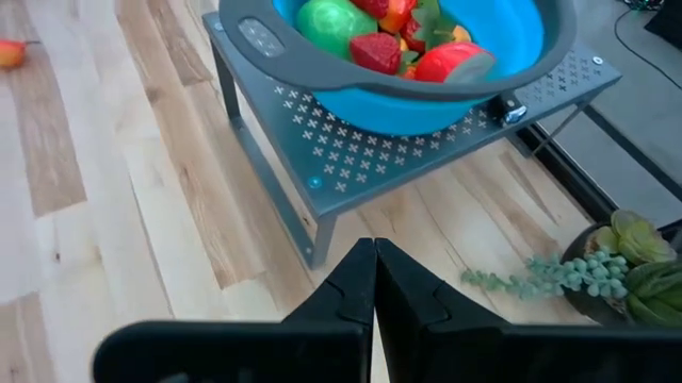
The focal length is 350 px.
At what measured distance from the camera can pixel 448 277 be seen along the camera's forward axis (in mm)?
352

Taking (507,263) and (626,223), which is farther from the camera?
(507,263)

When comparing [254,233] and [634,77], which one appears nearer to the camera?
[254,233]

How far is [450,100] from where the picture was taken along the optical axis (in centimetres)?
17.9

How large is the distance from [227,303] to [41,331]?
0.152 meters

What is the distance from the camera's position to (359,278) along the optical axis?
0.076m

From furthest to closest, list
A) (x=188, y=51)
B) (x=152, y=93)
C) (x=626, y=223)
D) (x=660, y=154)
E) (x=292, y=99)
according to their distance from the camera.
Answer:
1. (x=660, y=154)
2. (x=188, y=51)
3. (x=152, y=93)
4. (x=626, y=223)
5. (x=292, y=99)

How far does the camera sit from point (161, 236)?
341mm

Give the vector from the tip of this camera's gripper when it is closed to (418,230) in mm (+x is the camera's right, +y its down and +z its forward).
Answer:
(71, 22, 265)

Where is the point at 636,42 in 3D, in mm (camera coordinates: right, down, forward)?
(1823, -935, 2127)

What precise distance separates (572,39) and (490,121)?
83 millimetres

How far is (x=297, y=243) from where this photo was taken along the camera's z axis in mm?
351

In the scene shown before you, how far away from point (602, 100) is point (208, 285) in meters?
2.213

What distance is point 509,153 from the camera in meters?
0.439

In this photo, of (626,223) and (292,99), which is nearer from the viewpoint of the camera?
(292,99)

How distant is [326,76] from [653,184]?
2016 mm

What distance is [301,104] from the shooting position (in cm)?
26.2

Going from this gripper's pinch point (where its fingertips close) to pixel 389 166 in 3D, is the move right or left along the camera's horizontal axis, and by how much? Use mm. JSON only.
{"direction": "right", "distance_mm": 23}

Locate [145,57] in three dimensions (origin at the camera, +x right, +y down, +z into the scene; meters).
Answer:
(-0.260, -0.178, 0.453)

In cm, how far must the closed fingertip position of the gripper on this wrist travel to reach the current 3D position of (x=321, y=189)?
12.4

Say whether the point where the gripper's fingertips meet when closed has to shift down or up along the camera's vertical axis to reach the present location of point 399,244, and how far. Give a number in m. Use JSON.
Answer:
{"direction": "down", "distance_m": 0.036}

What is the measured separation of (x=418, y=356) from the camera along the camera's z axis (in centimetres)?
6.3

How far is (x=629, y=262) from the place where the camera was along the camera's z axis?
0.302 meters

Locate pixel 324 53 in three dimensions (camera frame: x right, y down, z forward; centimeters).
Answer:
(-0.9, -6.9, 17.1)

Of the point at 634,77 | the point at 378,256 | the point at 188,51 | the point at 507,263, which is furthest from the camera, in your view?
the point at 634,77

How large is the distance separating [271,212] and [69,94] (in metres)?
0.291

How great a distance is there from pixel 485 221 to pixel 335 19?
0.895 ft
